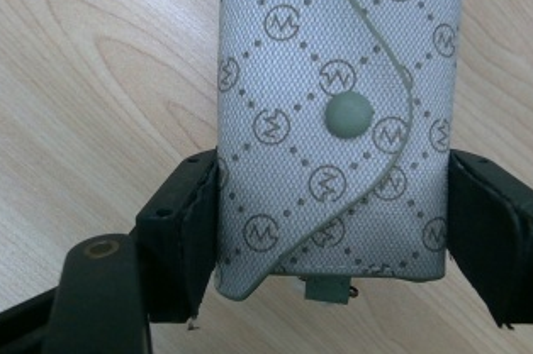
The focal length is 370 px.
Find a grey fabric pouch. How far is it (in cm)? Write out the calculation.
Position in the image: (335, 116)
Edges: (219, 122), (448, 124)
Size in the image = sqrt((448 - 219)**2 + (124 - 122)**2) = 229 px
True size ~ 5.4 cm
Distance from the camera = focal length * true size / size in the image = 370 * 5.4 / 229 = 8.7 cm
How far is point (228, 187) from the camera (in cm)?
8.7
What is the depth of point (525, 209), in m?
0.07
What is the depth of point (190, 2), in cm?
15.7
